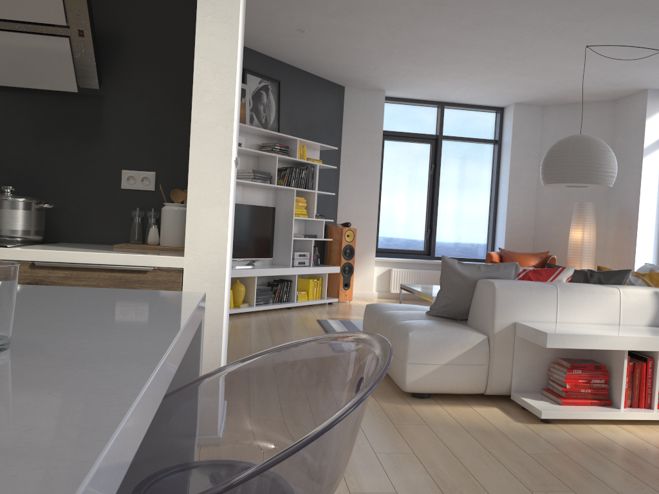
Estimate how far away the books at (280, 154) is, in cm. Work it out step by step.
Endpoints: (268, 151), (289, 155)
True size ≈ 25.0 cm
Apparent size = √((289 − 268)² + (155 − 151)²) = 21 px
Focal length ≈ 570 px
Distance from the camera = focal length × true size ÷ apparent size = 570 × 25.0 ÷ 21 = 678.6 cm
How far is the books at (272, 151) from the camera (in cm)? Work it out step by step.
Endpoints: (260, 149), (289, 153)
True size ≈ 34.7 cm
Apparent size = √((289 − 260)² + (153 − 149)²) = 29 px
Distance from the camera = focal length × true size ÷ apparent size = 570 × 34.7 ÷ 29 = 682.0 cm
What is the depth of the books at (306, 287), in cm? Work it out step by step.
Endpoints: (308, 278), (308, 300)
True size ≈ 27.7 cm
Apparent size = 300 − 278 = 22 px
Distance from the camera = focal length × true size ÷ apparent size = 570 × 27.7 ÷ 22 = 717.7 cm
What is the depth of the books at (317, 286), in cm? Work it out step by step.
Endpoints: (316, 276), (315, 299)
True size ≈ 29.3 cm
Apparent size = √((316 − 315)² + (299 − 276)²) = 23 px
Distance from the camera = focal length × true size ÷ apparent size = 570 × 29.3 ÷ 23 = 726.1 cm
